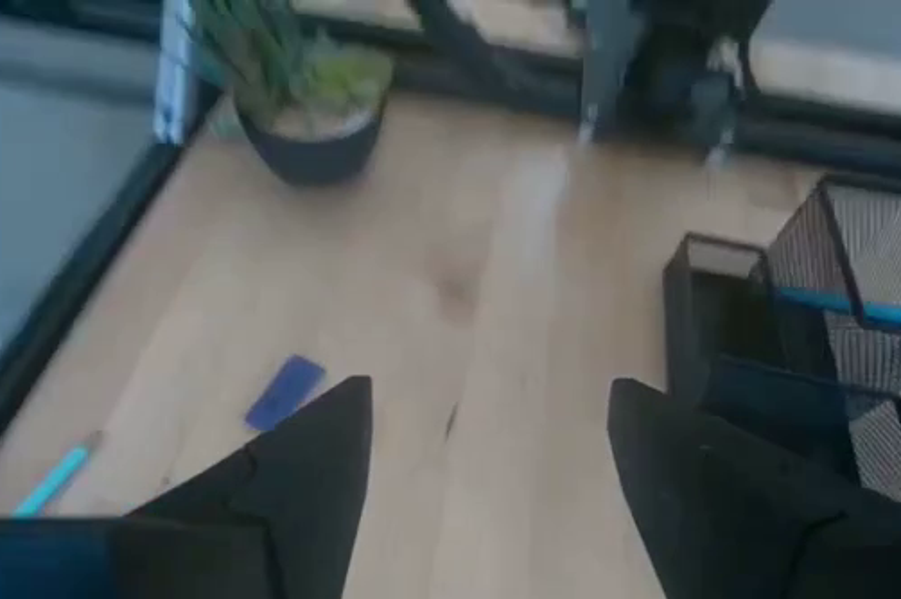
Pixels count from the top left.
finger-to-pale blue pencil @ column 891, row 312 gap:
279 mm
